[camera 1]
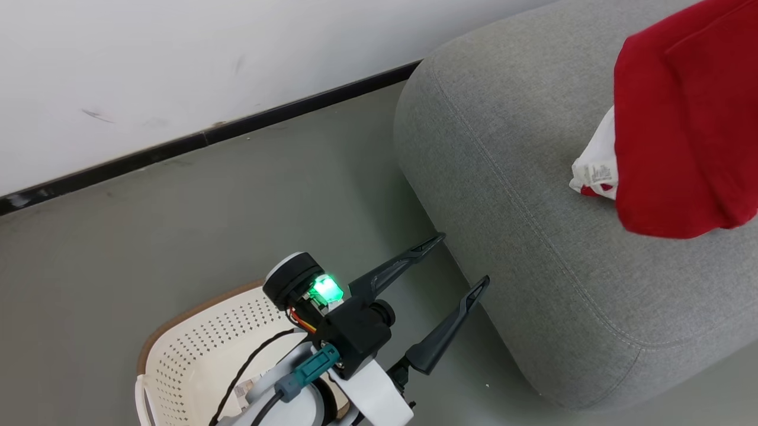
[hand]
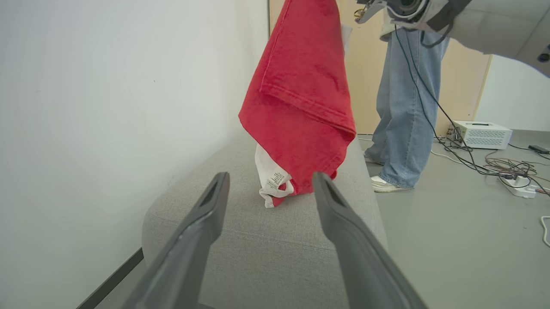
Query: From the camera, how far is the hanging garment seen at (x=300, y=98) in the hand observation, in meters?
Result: approximately 0.342 meters
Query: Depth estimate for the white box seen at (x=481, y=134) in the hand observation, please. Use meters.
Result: approximately 1.688 meters
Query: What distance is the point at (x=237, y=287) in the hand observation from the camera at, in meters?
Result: approximately 0.454 meters
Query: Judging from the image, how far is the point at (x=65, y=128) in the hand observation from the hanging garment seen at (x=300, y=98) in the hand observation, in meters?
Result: approximately 0.643 meters
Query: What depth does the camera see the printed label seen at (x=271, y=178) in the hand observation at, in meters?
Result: approximately 0.416 meters
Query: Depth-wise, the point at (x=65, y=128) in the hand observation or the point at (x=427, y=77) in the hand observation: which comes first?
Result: the point at (x=65, y=128) in the hand observation
